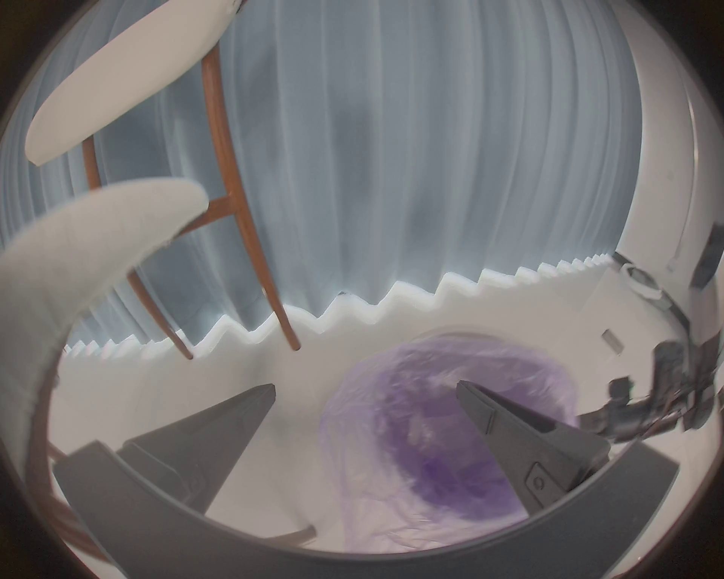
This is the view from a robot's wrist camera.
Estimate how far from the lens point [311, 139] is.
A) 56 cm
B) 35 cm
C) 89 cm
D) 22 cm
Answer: B
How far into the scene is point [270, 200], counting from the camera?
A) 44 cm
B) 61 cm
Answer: A
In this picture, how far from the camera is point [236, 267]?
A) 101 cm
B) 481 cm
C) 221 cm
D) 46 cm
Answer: D
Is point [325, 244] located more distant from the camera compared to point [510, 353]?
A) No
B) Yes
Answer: B
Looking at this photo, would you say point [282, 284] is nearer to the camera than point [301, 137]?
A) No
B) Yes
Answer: A
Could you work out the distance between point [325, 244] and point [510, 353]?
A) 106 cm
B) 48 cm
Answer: B
